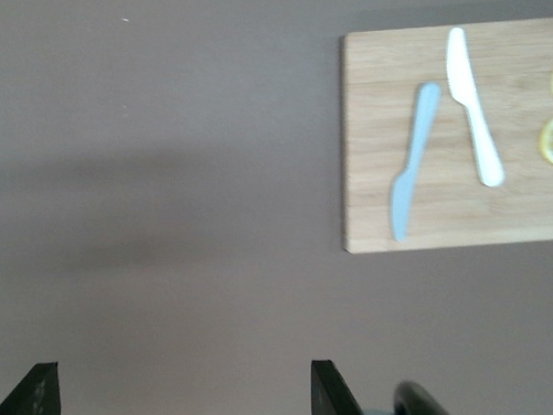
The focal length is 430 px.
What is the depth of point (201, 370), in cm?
52.6
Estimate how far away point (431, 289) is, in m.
0.507
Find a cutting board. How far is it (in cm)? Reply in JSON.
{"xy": [454, 134], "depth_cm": 45.8}
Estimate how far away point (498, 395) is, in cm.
53.6
